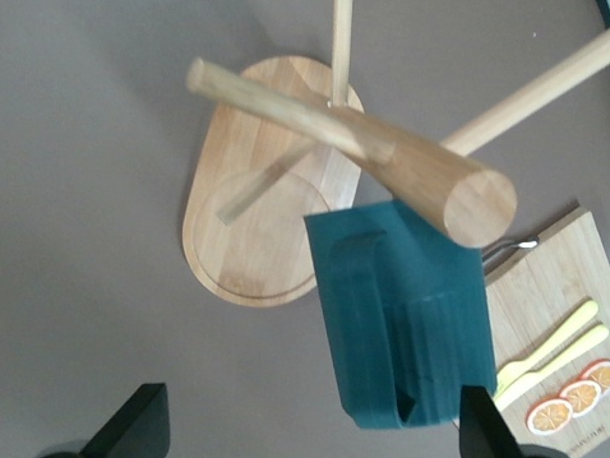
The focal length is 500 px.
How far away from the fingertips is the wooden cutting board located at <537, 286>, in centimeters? 42cm
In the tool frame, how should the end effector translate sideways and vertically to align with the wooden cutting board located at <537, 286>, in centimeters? right: 21cm / down: 3cm
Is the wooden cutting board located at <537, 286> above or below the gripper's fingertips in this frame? above
